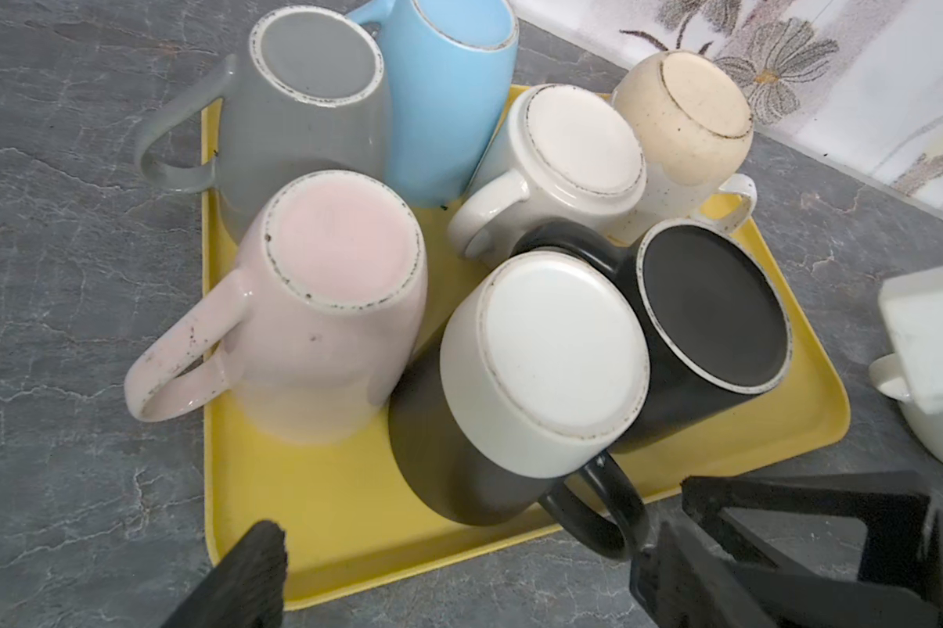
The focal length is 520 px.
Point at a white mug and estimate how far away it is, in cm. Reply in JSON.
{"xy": [563, 159], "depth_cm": 26.3}
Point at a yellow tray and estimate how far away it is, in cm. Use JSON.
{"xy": [365, 536], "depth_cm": 22.5}
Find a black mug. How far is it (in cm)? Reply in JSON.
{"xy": [694, 285], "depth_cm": 23.2}
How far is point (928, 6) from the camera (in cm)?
44.3
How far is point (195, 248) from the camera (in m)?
0.263
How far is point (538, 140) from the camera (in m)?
0.263
